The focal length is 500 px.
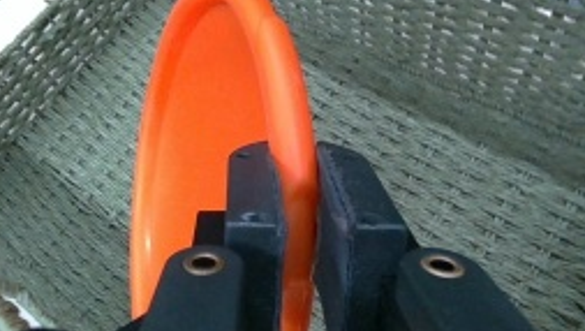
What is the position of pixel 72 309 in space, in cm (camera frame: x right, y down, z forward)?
(-13.4, 8.8, 29.8)

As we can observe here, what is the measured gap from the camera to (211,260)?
0.069 meters

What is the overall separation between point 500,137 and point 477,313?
0.276 meters

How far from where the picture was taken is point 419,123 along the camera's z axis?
12.86 inches

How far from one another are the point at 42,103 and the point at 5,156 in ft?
0.162

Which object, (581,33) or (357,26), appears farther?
(357,26)

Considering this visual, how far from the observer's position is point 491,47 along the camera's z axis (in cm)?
28.3

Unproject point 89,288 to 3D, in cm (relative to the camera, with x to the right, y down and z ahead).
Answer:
(-13.1, 7.9, 31.3)

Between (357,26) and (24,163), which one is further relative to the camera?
(24,163)

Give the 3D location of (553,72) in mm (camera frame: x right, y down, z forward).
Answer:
(135, -49, 274)

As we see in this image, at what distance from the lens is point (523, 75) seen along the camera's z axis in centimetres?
28.8

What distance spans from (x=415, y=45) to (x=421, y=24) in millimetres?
21

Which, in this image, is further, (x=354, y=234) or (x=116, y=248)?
(x=116, y=248)

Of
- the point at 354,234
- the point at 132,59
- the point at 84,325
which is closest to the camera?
the point at 354,234

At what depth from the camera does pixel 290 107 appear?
92 mm

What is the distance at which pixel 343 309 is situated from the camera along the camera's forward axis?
0.247ft

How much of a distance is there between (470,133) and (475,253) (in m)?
0.074

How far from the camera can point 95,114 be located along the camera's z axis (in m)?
0.370

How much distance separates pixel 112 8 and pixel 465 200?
293 millimetres

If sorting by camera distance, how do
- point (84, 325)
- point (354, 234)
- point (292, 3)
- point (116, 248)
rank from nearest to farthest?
1. point (354, 234)
2. point (84, 325)
3. point (116, 248)
4. point (292, 3)

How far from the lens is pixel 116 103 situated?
373 mm

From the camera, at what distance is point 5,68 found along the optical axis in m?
0.329

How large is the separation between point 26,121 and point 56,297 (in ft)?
0.486
